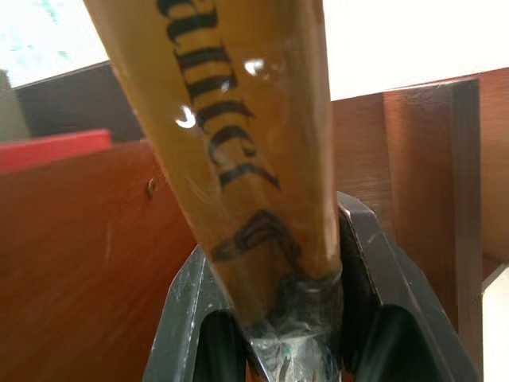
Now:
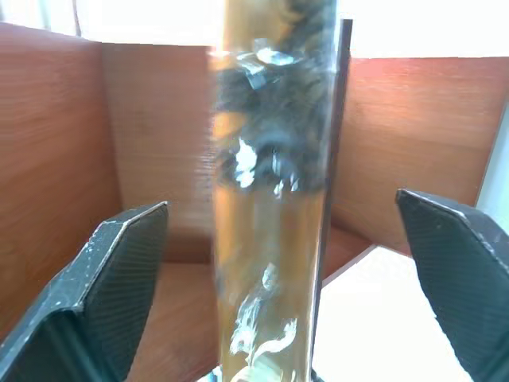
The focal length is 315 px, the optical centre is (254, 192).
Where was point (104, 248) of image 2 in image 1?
on the gripper
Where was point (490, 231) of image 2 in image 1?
on the gripper
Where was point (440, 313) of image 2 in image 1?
on the gripper
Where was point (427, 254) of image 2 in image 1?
on the gripper
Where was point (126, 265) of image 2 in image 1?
on the gripper
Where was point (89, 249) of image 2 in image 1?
on the gripper
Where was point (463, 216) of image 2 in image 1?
on the gripper
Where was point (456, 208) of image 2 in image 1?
on the gripper
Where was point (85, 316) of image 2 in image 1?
on the gripper
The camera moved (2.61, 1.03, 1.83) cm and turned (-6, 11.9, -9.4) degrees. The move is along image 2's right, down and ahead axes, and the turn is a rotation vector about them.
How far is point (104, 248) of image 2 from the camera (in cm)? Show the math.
Same point in image 1: it moves with the camera, so can't triangulate
Depth ≈ 6.9 cm
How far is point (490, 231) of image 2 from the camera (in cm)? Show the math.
Same point in image 1: it moves with the camera, so can't triangulate
Depth ≈ 7.1 cm
